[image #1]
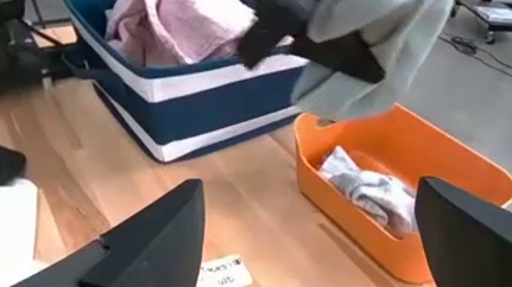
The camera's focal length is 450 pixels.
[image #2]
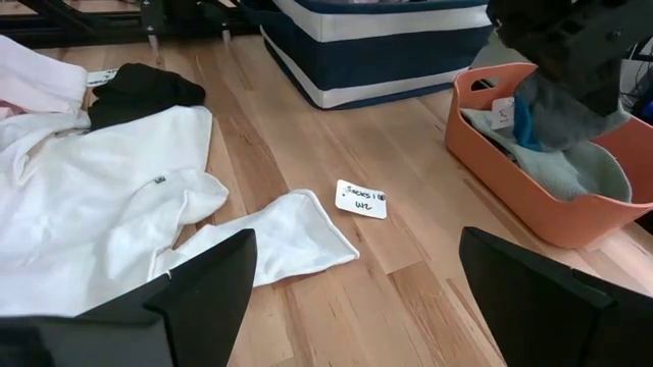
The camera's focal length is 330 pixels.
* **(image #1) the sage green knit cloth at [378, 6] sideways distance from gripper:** right by 5.1 cm
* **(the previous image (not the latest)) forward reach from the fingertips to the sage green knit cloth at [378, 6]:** 18.2 cm
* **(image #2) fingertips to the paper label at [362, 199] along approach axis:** 19.7 cm
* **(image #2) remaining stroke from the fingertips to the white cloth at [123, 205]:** 15.6 cm
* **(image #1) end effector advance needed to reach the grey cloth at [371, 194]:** 27.1 cm
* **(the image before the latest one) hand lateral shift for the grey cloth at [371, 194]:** right by 7.8 cm
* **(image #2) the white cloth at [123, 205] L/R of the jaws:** left
